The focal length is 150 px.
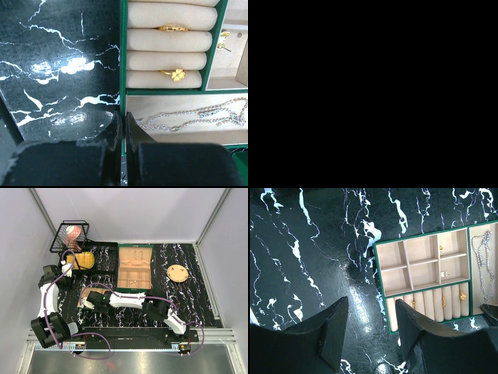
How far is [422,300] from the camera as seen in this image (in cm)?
25.5

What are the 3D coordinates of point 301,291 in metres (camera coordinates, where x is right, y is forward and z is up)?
(-0.125, 0.256, -0.015)

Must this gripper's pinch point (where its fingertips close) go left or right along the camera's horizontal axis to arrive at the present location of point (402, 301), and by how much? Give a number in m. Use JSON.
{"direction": "right", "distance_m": 0.025}

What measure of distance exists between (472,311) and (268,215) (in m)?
0.376

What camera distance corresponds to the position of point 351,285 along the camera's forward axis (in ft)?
0.853

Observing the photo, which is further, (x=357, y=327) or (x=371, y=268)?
(x=357, y=327)

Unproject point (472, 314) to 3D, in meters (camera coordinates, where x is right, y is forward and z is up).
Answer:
(0.177, 0.271, -0.059)

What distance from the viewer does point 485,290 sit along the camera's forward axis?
0.272 metres

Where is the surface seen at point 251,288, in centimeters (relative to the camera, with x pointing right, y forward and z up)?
(-20.5, 25.0, -1.0)

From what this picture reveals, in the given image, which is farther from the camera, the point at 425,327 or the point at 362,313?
the point at 362,313

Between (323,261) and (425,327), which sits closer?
(425,327)

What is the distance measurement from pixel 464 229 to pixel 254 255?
1.126 ft

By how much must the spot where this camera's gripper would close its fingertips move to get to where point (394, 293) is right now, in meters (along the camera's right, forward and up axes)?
(0.036, 0.108, 0.001)

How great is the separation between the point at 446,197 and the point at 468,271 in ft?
0.416

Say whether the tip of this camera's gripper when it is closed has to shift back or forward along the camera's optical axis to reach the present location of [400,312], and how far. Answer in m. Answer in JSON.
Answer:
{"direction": "back", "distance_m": 0.021}

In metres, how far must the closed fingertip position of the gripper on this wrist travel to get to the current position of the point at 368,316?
0.132

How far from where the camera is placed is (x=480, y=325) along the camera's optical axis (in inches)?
11.52

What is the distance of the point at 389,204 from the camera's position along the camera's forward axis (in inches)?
9.31

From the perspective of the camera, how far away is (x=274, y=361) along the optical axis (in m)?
0.044

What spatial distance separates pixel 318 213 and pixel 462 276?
26.1 centimetres

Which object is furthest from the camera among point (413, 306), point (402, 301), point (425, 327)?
point (413, 306)

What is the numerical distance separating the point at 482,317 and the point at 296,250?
358mm

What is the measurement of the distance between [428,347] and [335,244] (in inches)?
8.63

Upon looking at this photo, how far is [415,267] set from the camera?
257mm

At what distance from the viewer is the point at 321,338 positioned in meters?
0.072

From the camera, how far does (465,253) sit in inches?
9.93

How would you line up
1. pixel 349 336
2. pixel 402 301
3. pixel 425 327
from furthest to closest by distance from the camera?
pixel 349 336 > pixel 402 301 > pixel 425 327
